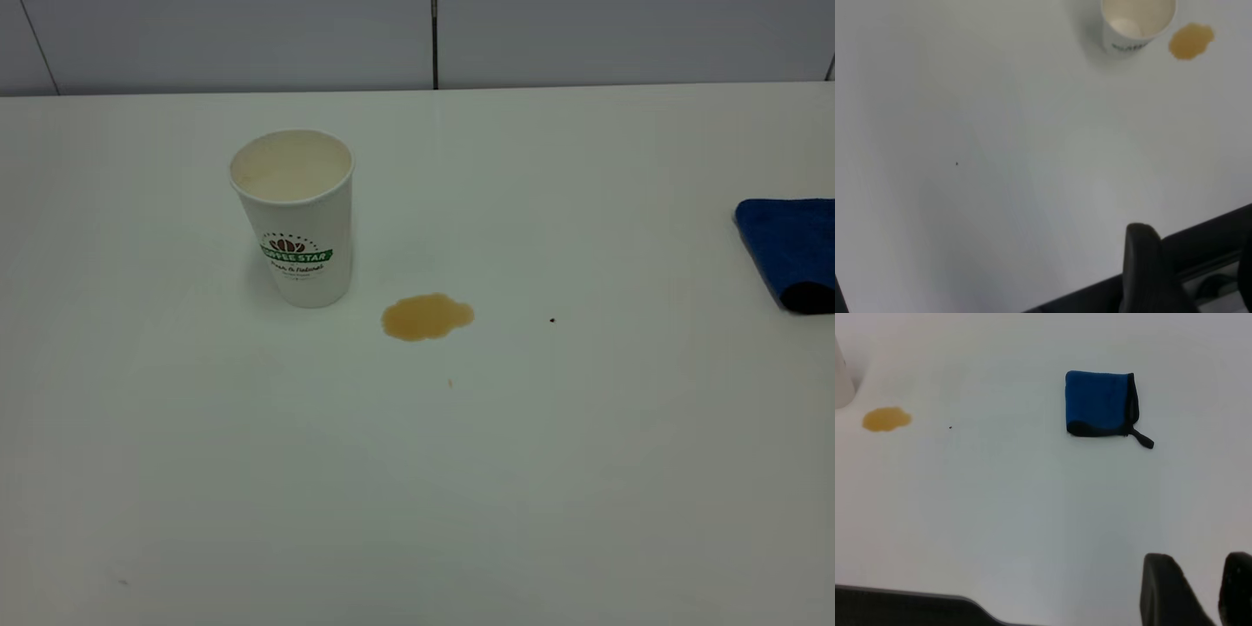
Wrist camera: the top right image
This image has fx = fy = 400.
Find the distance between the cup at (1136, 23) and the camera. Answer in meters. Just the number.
0.582
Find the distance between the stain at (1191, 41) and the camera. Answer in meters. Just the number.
0.588
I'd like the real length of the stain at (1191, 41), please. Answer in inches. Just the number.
2.7
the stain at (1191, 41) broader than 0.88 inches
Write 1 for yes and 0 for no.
1
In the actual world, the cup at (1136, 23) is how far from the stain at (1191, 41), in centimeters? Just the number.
8.5
